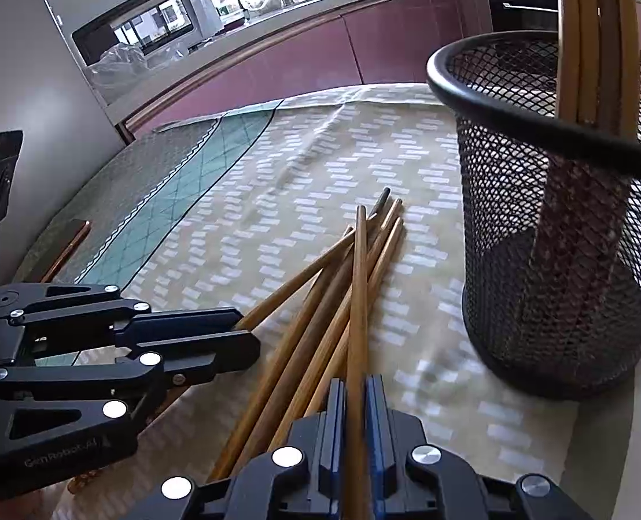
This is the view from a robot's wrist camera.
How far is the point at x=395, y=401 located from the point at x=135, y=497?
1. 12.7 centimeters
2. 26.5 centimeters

1. 12.7 centimeters

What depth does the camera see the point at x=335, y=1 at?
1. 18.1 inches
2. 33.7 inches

2. 33.7 inches

